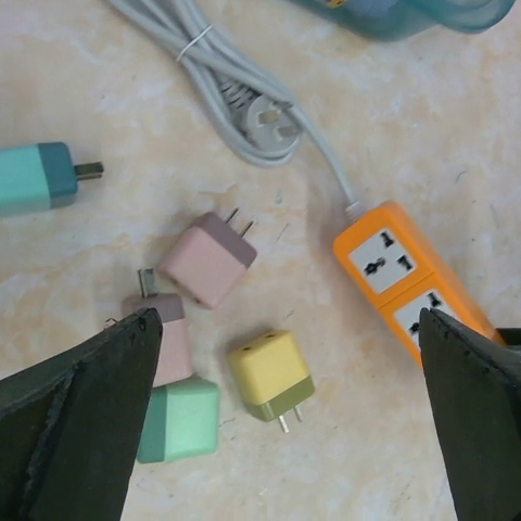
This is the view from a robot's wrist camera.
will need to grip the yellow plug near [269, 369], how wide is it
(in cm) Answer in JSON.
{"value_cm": 4.4}
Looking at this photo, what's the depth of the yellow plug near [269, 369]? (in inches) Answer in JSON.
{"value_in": 11.2}
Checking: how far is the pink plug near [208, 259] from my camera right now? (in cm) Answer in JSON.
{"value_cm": 27.2}
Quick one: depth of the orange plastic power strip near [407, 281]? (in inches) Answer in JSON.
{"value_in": 12.0}
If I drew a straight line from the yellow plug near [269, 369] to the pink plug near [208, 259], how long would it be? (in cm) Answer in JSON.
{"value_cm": 7.6}
